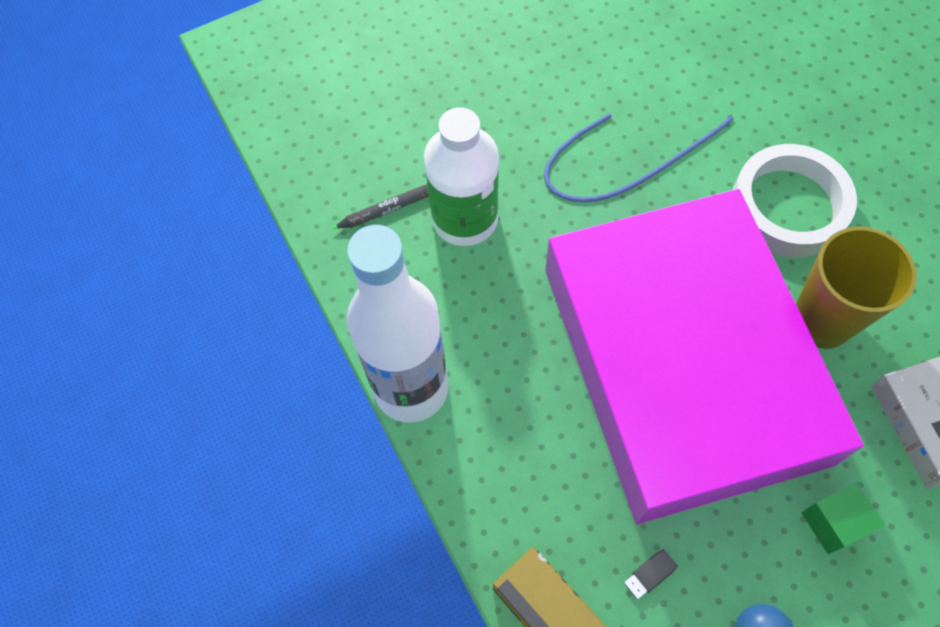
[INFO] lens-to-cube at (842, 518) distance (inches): 24
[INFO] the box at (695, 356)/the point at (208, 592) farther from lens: point at (208, 592)
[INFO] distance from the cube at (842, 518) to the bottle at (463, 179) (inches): 14
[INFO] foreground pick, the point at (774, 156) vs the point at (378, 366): point at (378, 366)
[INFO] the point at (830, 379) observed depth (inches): 25
